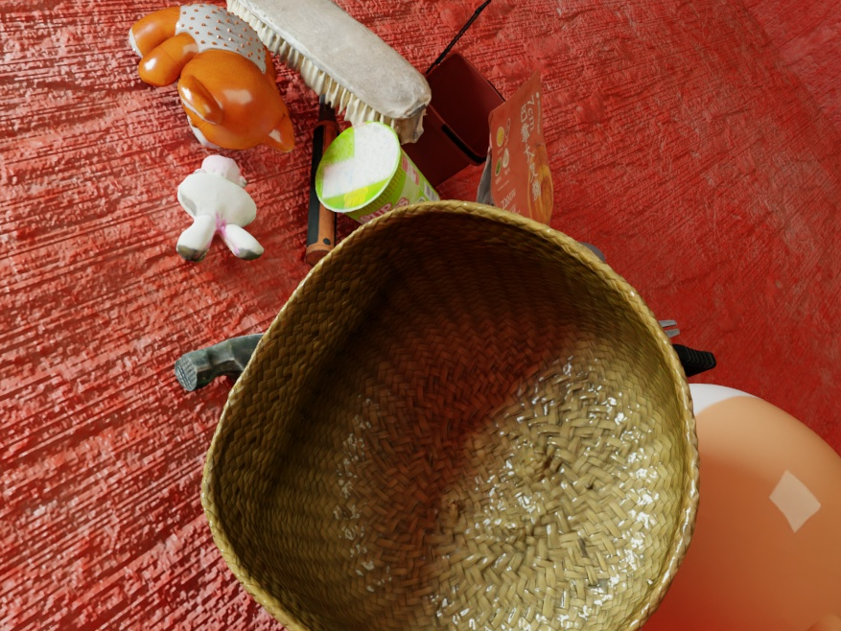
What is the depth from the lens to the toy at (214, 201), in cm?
80.2
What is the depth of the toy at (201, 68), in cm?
85.4
